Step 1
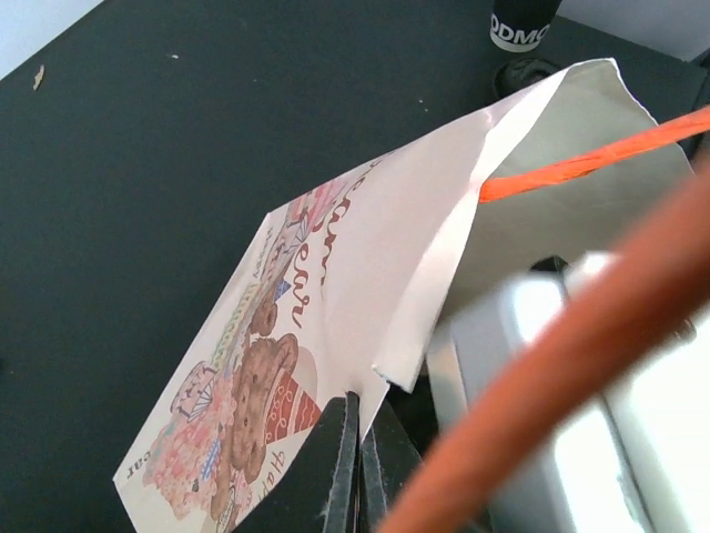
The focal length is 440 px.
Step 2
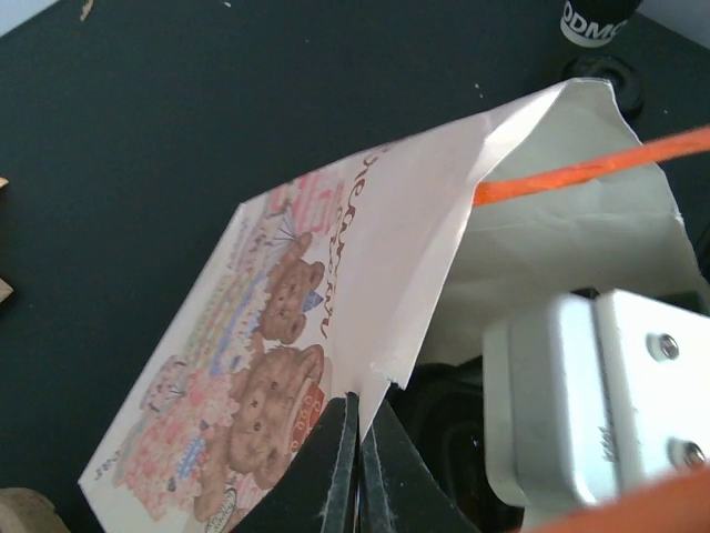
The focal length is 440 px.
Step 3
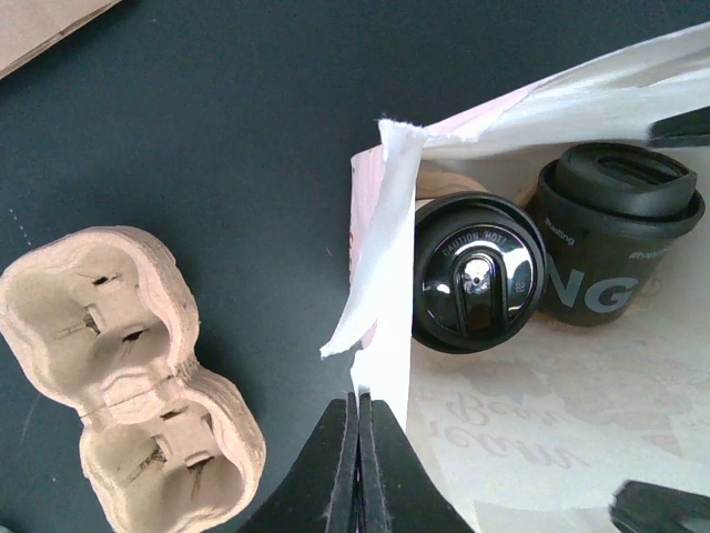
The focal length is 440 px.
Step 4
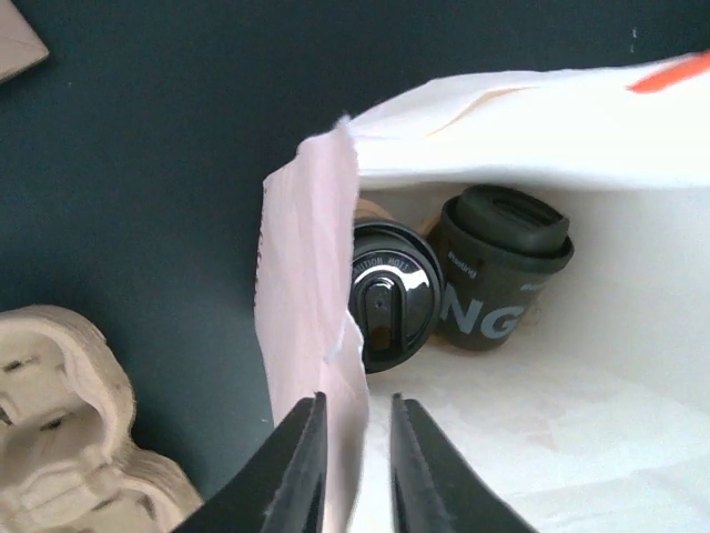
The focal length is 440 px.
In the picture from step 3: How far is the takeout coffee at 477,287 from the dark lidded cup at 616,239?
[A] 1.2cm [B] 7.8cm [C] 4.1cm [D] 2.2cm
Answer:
[B]
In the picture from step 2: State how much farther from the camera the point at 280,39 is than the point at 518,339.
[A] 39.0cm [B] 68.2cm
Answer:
[A]
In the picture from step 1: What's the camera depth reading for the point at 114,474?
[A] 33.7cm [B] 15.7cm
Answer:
[A]
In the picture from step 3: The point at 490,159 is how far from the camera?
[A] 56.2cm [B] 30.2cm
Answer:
[B]
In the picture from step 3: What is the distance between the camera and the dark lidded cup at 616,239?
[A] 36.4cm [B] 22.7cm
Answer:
[B]
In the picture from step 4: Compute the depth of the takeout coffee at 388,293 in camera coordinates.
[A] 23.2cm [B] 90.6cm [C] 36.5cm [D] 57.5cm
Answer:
[A]
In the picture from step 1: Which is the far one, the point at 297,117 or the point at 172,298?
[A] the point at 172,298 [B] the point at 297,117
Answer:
[B]
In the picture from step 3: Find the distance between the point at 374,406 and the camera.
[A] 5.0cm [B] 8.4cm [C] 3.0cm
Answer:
[B]
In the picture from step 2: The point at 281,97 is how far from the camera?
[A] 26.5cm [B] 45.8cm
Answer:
[B]
